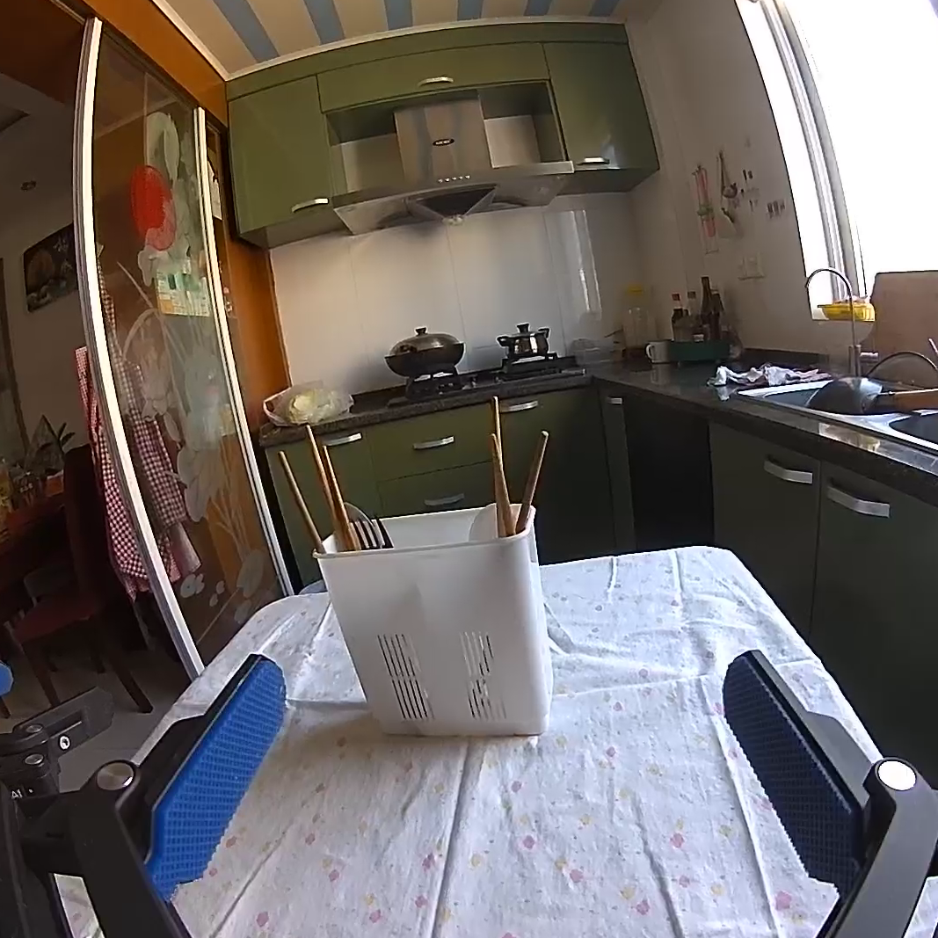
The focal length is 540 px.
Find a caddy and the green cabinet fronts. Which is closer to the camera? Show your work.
Caddy: pixel (446, 628), depth: about 34.8 cm
Green cabinet fronts: pixel (898, 566), depth: about 56.9 cm
Comparison: 34.8 < 56.9
Answer: caddy
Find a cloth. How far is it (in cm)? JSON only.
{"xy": [591, 856], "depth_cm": 26.3}
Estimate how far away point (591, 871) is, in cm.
25.3
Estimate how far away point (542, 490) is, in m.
2.099
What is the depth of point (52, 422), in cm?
222.7
